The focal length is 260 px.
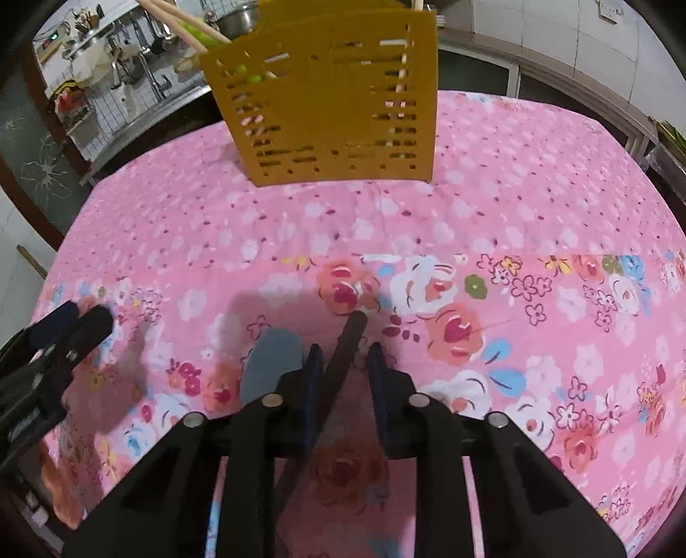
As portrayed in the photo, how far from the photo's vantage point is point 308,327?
0.14m

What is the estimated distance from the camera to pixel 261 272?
16.2cm

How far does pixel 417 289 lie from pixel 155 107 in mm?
1351

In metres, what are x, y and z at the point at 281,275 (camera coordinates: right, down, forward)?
(-0.038, -0.004, 0.158)

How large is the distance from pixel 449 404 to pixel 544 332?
0.07 meters

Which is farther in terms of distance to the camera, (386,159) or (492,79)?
(492,79)

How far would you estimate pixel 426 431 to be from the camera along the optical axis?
0.06 m

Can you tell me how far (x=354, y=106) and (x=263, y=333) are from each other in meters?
0.15

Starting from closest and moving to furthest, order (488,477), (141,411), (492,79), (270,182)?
1. (488,477)
2. (141,411)
3. (270,182)
4. (492,79)

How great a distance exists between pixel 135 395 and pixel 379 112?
0.25 metres

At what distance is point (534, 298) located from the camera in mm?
125

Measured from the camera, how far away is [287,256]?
16.5 centimetres

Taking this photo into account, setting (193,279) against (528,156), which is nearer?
(193,279)

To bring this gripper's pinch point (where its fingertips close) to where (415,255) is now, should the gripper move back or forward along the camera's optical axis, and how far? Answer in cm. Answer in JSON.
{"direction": "forward", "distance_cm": 2.2}

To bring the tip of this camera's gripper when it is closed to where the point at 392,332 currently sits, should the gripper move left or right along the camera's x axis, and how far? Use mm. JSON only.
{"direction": "right", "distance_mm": 23}

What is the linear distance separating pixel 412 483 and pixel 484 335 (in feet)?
0.27

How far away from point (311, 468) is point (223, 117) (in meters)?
0.23

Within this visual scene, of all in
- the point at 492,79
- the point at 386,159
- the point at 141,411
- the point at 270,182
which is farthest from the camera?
the point at 492,79

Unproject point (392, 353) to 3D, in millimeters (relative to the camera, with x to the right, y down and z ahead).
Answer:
(24, 35, 125)

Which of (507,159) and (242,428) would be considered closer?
(242,428)

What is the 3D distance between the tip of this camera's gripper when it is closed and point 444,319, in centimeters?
5.4

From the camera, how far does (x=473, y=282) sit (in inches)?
5.40

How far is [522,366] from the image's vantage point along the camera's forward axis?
109mm

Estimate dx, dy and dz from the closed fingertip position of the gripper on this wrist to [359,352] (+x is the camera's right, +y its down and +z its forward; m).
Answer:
(0.007, -0.002, -0.001)

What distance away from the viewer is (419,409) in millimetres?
71

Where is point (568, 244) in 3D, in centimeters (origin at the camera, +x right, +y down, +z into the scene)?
(16.2, -2.7, 13.7)

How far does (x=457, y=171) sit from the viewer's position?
18.5cm
